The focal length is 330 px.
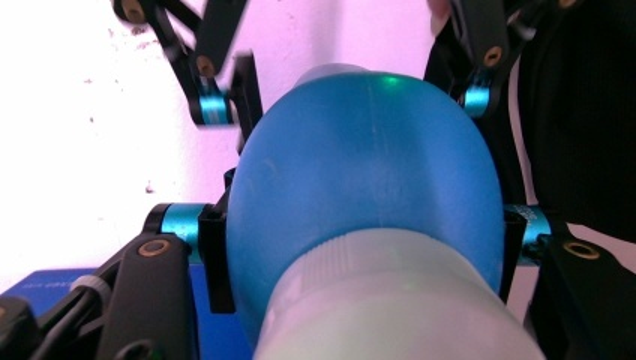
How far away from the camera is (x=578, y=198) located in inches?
13.62

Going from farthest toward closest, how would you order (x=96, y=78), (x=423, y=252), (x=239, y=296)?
(x=96, y=78) > (x=239, y=296) > (x=423, y=252)

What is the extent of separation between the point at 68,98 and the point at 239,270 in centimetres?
28.3

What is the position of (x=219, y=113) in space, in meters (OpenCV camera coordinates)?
(-0.036, -0.025, 0.121)

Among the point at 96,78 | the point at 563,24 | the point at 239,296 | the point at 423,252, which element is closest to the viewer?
the point at 423,252

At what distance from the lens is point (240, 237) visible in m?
0.08

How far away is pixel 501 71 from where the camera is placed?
0.11m

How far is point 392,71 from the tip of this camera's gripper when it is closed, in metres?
0.20

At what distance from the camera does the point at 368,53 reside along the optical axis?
268 mm

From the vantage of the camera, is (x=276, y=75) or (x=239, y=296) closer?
(x=239, y=296)

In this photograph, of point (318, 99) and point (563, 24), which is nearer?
point (318, 99)

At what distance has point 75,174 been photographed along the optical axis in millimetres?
293

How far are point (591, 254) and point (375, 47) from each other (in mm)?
228

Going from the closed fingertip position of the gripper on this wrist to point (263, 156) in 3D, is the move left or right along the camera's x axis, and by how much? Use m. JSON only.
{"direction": "left", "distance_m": 0.024}

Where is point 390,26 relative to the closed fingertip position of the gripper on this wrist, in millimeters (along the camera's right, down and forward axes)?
(49, -132, 148)

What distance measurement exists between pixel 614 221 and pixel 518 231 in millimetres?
326

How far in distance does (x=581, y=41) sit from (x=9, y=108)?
0.51 meters

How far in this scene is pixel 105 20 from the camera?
254mm

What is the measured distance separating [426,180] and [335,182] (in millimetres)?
22

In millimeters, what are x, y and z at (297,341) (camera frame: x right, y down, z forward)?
(-3, 25, 50)

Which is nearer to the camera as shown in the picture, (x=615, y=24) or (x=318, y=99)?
(x=318, y=99)

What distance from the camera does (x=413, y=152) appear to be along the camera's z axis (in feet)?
0.26

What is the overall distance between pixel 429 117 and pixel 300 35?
8.30 inches

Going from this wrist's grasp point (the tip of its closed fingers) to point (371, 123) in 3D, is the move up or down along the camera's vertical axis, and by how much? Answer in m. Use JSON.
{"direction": "up", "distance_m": 0.021}

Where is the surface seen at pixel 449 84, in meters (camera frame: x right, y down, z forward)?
(0.047, -0.034, 0.116)

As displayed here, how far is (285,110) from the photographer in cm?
8.5

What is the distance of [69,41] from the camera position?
0.26 metres
